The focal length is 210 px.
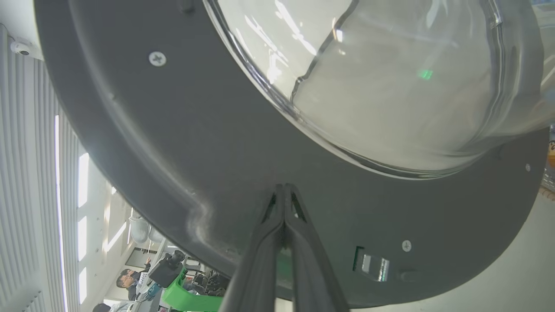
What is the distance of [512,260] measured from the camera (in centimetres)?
34.9

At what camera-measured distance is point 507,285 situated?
0.341m
